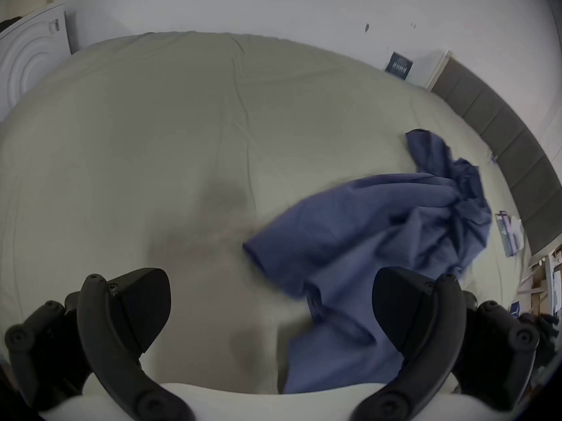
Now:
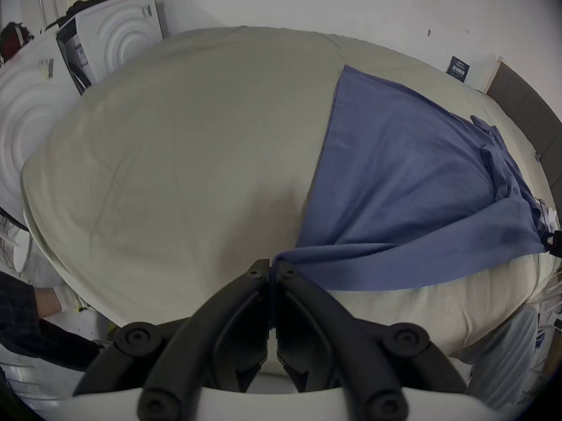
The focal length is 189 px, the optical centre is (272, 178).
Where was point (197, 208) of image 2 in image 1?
out of view
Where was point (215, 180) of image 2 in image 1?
out of view
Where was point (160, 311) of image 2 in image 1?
out of view
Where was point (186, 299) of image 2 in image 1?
out of view
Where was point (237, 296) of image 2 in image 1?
on the gripper
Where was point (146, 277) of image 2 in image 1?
out of view
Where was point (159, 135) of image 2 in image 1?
out of view
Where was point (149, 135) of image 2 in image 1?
out of view
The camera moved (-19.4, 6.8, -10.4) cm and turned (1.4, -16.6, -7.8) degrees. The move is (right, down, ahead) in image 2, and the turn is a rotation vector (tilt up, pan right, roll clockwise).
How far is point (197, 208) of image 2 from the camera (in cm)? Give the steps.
Same point in image 1: out of view, so can't triangulate
Depth ~ 18.4 cm
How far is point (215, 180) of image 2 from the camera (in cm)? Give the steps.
Same point in image 1: out of view, so can't triangulate
Depth ~ 20.4 cm
